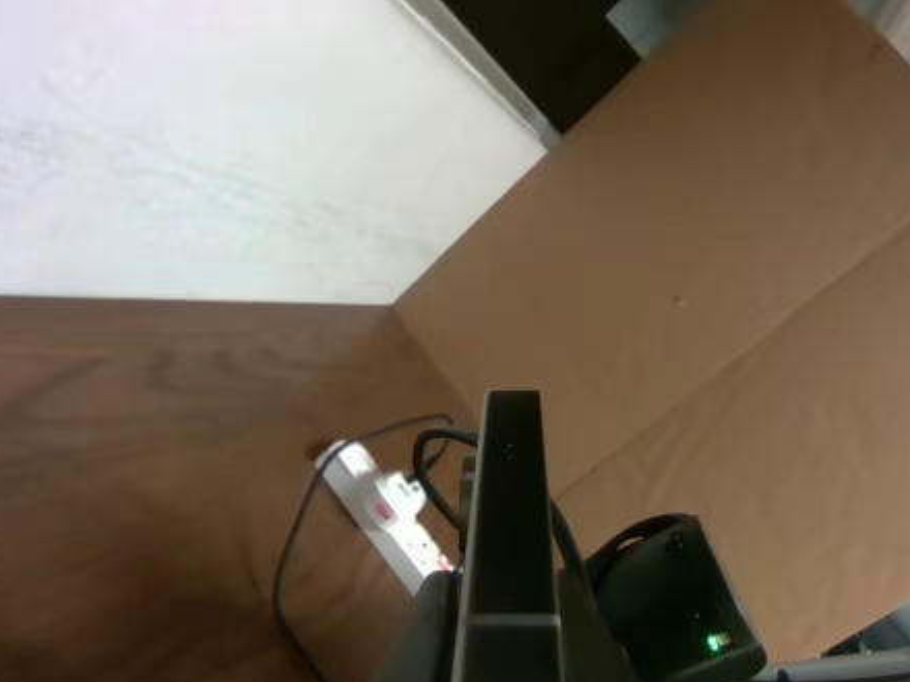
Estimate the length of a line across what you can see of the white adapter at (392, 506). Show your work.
Real size ≈ 6.8 cm
Edges: (362, 530), (418, 487)
Apparent size = √((418 - 362)² + (530 - 487)²) = 71 px
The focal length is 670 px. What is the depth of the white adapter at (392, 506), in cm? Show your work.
Distance = focal length · real size / apparent size = 670 · 6.8 / 71 = 64.2 cm
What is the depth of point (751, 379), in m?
0.94
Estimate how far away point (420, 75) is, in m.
0.65
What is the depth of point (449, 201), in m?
0.94
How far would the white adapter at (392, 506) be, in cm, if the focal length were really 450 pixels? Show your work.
Distance = focal length · real size / apparent size = 450 · 6.8 / 71 = 43.1 cm
